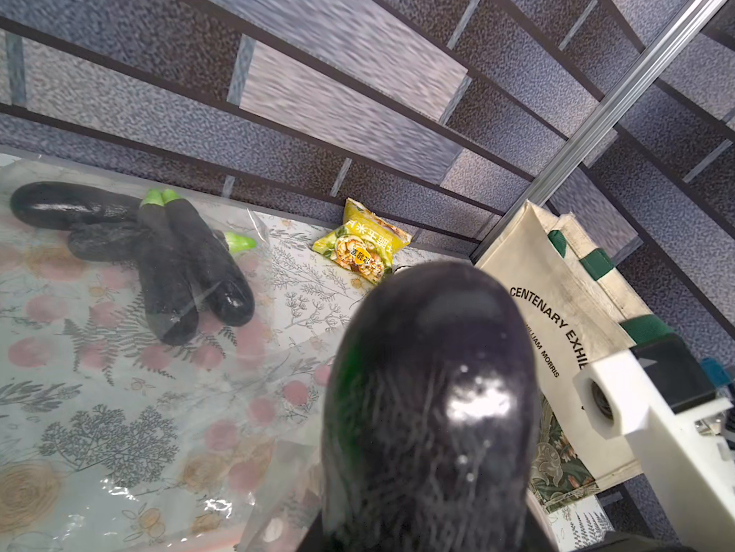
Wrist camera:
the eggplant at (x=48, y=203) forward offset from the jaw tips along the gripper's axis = 257 millimetres.
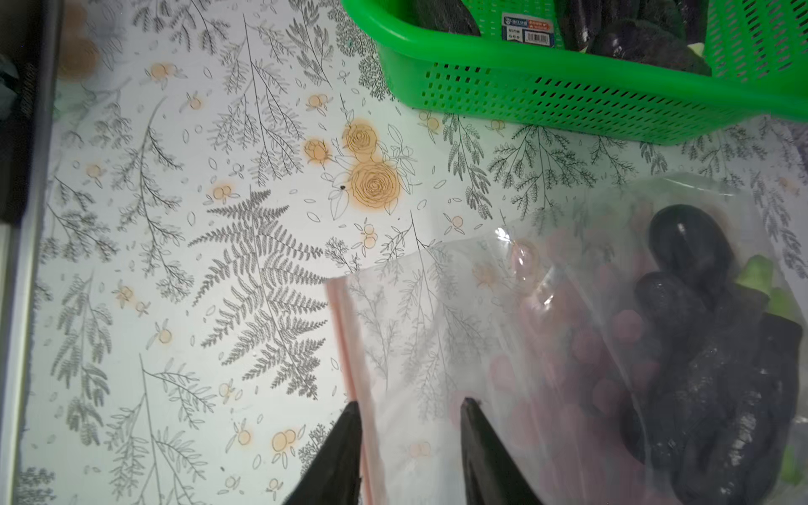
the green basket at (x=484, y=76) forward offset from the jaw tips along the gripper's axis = 169 millimetres.
